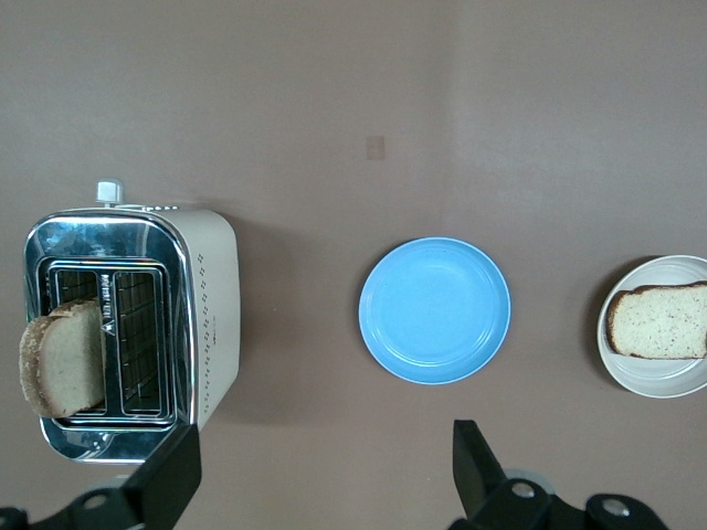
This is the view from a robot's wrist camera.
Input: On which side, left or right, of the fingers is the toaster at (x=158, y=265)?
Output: left
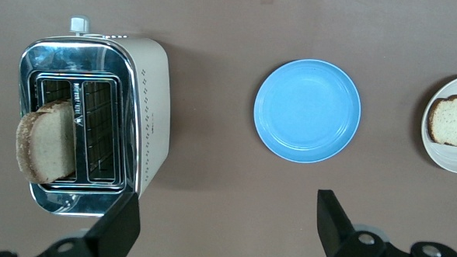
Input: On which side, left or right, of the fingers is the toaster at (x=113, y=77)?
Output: left
